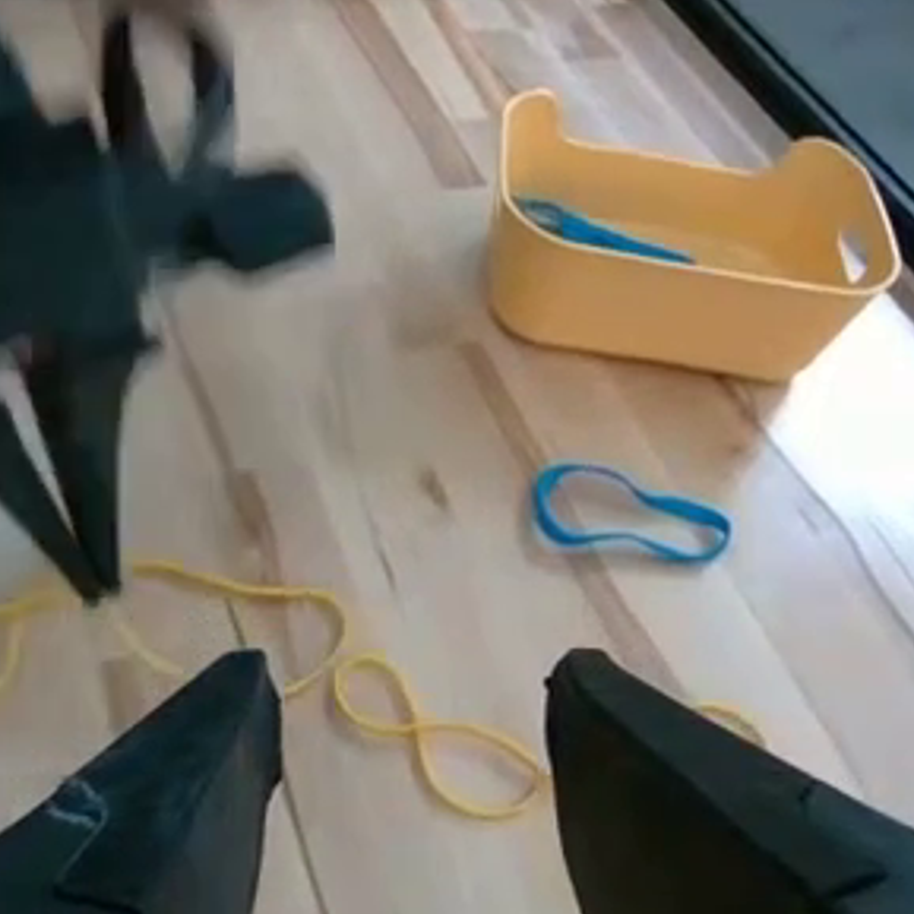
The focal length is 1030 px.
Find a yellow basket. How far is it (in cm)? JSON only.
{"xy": [782, 232], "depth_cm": 45.4}
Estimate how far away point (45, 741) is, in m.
0.299
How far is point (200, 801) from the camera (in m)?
0.071
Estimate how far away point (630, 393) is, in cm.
41.4
